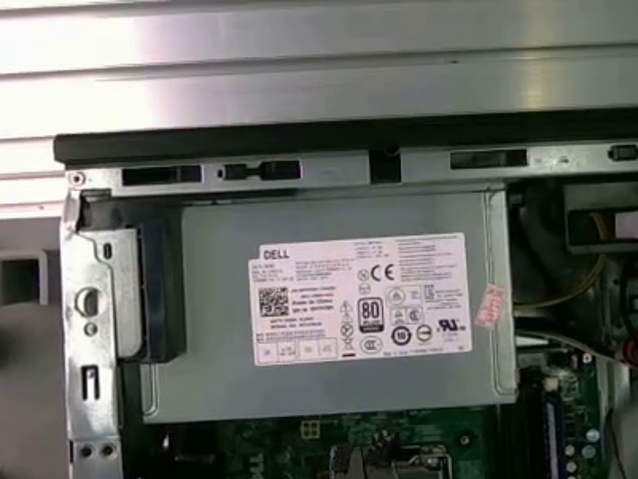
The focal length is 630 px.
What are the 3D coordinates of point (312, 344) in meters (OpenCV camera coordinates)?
(-0.002, 0.037, 0.224)

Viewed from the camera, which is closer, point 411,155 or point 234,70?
point 411,155

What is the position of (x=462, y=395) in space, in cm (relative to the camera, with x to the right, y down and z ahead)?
(5.1, 5.5, 22.4)

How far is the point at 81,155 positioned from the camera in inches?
8.22

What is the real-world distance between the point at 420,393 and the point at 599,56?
0.887 ft

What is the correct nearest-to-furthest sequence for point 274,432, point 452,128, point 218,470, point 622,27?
point 452,128 → point 218,470 → point 274,432 → point 622,27

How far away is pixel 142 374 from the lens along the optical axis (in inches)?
8.75

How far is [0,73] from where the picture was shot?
0.380m

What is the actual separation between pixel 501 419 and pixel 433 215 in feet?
0.621

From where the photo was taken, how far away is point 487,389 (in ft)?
0.736

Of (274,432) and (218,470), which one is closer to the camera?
(218,470)

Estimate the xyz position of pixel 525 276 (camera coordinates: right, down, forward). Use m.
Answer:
(0.123, 0.022, 0.375)

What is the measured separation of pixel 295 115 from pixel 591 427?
252 millimetres

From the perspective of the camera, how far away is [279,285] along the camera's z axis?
22.3cm

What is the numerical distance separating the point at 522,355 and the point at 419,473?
0.294 feet

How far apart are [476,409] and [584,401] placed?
6.4 cm

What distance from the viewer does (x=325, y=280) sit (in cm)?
22.4

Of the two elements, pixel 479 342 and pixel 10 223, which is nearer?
pixel 479 342

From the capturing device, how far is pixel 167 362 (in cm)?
22.1

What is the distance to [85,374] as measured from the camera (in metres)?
0.209

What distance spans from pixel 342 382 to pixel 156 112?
9.00 inches

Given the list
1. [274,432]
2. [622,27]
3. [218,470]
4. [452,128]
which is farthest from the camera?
[622,27]

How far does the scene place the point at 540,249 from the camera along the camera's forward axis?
37.6 cm
